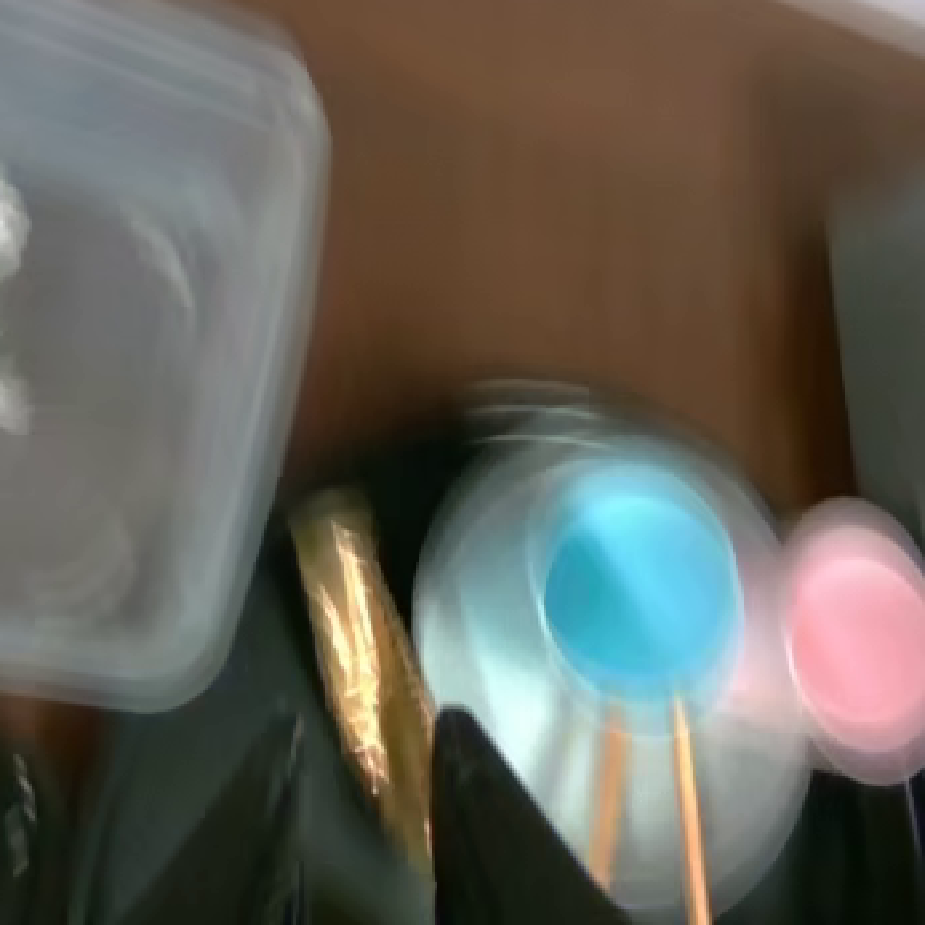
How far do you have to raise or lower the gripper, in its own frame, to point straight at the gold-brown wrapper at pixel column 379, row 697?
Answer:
6.1 inches down.
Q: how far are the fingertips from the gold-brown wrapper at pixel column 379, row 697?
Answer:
9.4 inches.
